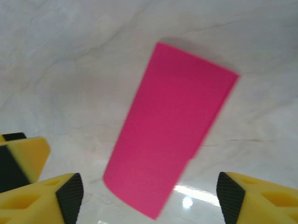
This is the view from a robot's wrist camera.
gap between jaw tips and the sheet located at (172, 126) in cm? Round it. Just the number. 12
